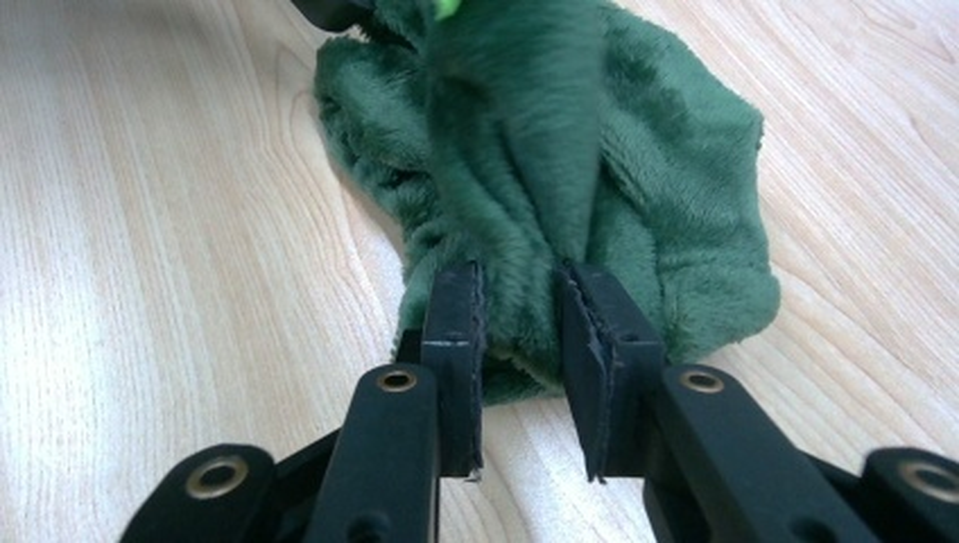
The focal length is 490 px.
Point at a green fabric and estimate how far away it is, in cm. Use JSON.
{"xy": [584, 177], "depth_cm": 9.9}
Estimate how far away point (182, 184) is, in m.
0.18
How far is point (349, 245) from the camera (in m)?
0.17
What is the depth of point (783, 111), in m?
0.21
